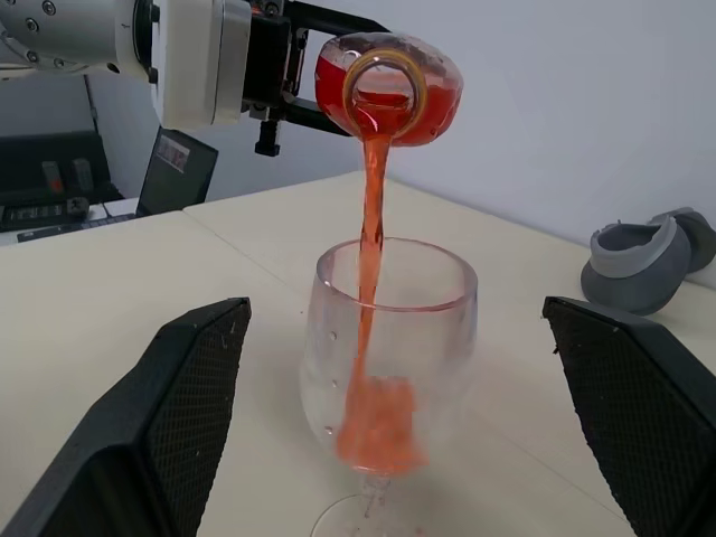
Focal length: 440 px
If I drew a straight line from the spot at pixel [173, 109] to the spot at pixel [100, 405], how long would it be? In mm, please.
145 mm

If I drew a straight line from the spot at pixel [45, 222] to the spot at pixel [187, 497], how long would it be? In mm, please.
1072 mm

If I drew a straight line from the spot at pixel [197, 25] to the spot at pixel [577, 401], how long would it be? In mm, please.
170 mm

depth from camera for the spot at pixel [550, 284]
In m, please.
0.502 m

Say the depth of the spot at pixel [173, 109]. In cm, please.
17.4 cm

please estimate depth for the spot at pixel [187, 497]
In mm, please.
67 mm

